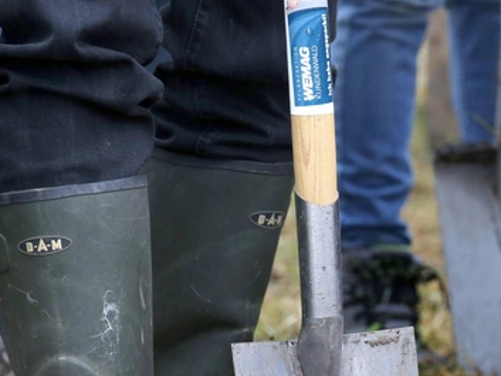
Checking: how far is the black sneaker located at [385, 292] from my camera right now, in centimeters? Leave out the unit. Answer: 242.5
